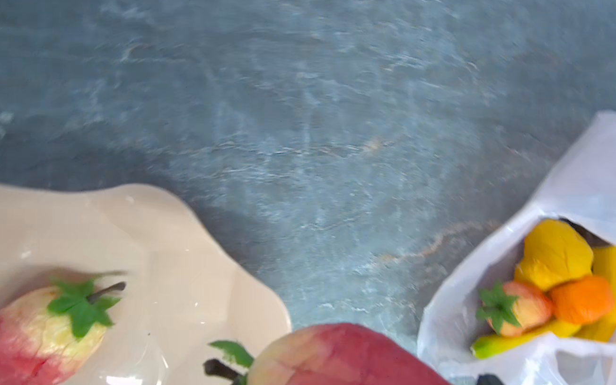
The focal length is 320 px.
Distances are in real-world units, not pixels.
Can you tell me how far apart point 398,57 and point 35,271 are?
0.315m

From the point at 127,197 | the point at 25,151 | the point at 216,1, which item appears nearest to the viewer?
the point at 127,197

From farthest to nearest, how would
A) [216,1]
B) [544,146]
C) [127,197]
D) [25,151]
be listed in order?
[544,146], [216,1], [25,151], [127,197]

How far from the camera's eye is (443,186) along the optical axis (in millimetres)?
312

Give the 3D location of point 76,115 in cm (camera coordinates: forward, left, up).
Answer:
(25.2, 15.4, 4.8)

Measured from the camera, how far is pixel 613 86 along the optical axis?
381 mm

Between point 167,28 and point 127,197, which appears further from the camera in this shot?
point 167,28

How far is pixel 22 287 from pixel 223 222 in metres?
0.119

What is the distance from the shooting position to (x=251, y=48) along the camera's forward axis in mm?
280

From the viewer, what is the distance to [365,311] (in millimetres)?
287

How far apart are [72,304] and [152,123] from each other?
0.123 m

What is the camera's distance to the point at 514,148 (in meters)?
0.336

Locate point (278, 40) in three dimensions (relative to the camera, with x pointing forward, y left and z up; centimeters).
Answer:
(28.5, 2.1, 11.8)

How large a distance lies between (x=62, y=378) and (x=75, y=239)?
75mm

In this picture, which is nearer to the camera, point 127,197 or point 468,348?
point 127,197

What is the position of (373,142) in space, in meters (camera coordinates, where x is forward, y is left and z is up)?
(0.298, -0.064, 0.044)

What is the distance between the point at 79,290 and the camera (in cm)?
21.7

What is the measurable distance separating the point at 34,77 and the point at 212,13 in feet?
0.409

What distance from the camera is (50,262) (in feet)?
0.711

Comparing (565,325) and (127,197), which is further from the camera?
(565,325)

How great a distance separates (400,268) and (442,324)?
0.072 metres

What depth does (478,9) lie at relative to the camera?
33.4cm

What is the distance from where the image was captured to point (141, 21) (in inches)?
10.43
